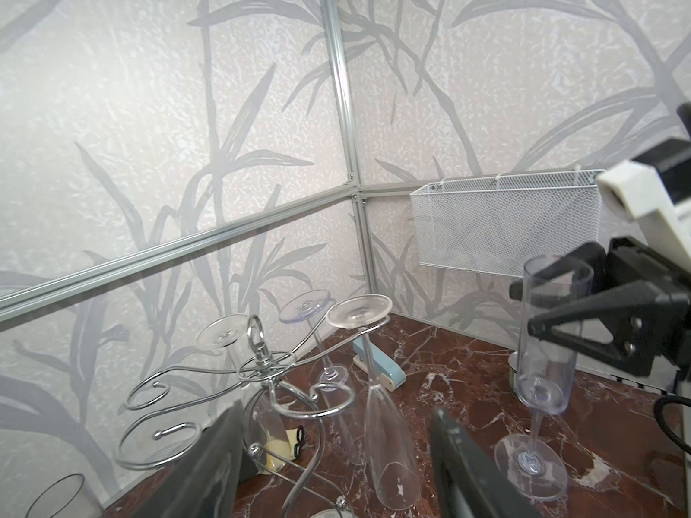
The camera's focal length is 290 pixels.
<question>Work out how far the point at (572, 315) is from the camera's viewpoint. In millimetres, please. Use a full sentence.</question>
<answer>In this image, the depth of the point at (572, 315) is roughly 227 millimetres.</answer>
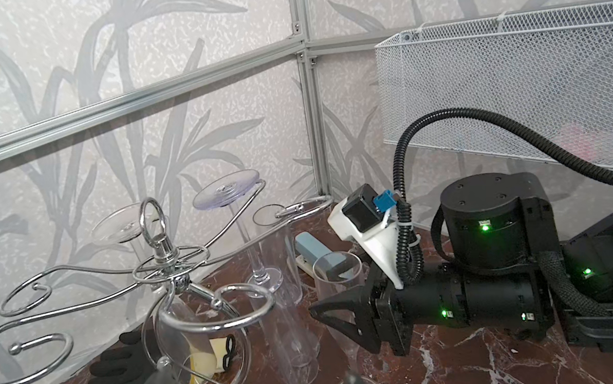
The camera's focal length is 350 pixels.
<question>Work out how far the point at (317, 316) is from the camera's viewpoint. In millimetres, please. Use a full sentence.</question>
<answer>In this image, the depth of the point at (317, 316) is roughly 392 millimetres.</answer>
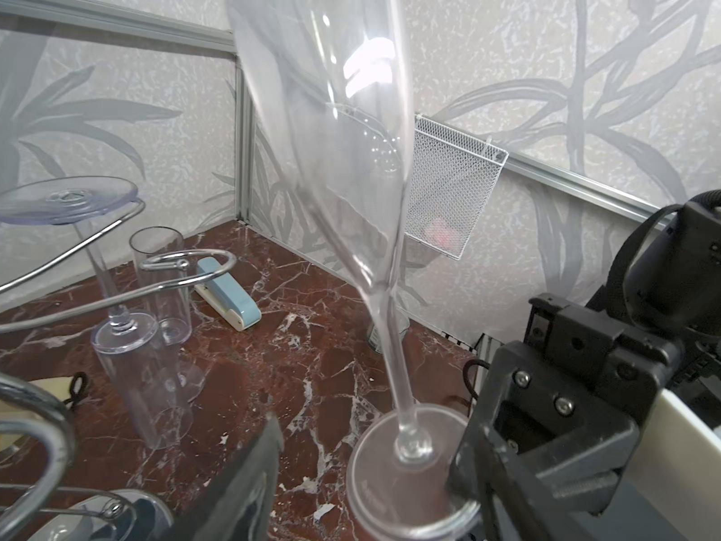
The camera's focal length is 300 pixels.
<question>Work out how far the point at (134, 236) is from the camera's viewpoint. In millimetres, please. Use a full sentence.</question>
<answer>In this image, the depth of the point at (134, 236) is roughly 319 millimetres.</answer>
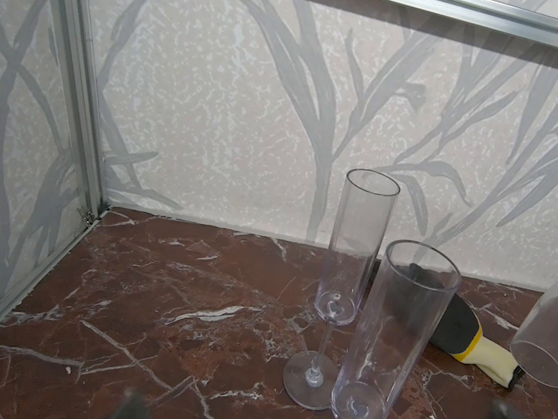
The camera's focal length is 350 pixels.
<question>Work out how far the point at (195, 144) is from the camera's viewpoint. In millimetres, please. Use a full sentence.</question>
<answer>In this image, the depth of the point at (195, 144) is roughly 607 millimetres.</answer>
